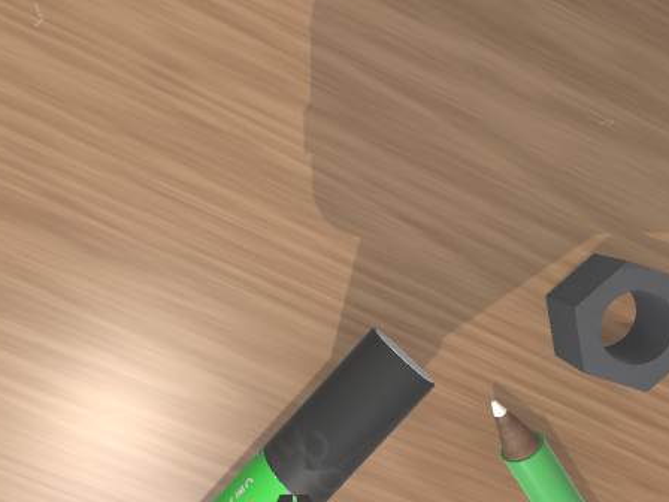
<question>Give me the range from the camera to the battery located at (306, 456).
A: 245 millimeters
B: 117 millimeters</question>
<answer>B</answer>
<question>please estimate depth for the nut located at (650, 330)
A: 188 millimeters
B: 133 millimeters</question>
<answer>B</answer>
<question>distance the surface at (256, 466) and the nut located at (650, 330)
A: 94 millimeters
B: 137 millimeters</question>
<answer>A</answer>
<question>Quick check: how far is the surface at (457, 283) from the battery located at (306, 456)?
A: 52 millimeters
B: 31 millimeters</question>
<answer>A</answer>
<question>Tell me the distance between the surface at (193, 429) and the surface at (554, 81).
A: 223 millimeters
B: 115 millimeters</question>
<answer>B</answer>
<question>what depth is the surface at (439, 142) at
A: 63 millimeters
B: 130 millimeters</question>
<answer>B</answer>
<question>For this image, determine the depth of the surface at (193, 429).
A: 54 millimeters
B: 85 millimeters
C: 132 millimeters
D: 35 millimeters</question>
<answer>C</answer>
